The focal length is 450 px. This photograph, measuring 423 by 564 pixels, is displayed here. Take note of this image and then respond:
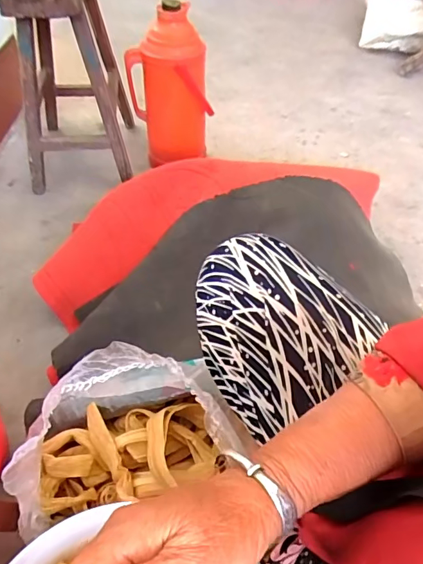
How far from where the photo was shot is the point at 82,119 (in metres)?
1.450

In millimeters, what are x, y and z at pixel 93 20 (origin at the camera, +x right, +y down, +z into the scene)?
(-273, -602, 1089)

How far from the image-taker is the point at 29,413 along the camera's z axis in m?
0.616

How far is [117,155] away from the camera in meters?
1.126

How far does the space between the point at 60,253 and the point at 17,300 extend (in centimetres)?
16.1

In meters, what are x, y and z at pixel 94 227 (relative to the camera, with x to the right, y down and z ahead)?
(-0.216, -0.099, 0.844)

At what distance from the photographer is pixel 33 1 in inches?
34.92

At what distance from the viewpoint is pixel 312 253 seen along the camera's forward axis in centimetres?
75.8

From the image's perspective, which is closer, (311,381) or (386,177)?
(311,381)

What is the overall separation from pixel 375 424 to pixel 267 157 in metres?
1.220

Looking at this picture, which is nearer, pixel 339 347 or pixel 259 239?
pixel 339 347

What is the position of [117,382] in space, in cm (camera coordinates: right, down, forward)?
(-11.5, 12.3, 54.1)

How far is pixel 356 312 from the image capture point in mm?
412

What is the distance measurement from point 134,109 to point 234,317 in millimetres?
1024

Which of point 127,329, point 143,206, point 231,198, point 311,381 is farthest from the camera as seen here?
point 143,206

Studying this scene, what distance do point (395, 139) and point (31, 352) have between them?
123.9 centimetres

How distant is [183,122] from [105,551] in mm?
1188

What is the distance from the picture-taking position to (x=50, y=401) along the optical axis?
43.9 centimetres

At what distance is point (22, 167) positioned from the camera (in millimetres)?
1257

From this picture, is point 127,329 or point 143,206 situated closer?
point 127,329

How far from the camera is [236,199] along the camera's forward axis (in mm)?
796

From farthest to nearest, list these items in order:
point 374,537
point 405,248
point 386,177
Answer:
point 386,177
point 405,248
point 374,537

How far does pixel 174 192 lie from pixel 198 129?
483mm
